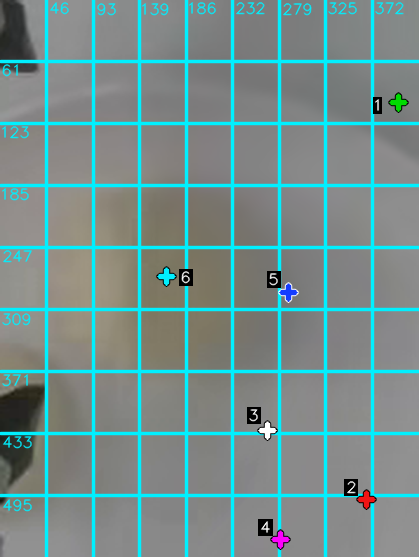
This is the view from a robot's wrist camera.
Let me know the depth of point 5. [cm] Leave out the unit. 32.3
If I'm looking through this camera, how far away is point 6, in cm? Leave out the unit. 32.6
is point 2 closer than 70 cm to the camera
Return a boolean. True
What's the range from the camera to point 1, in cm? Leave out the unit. 29.8
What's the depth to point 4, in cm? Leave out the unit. 36.2
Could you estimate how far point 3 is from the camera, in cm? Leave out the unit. 34.6
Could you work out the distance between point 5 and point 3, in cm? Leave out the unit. 6.5
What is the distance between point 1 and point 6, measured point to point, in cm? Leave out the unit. 11.7
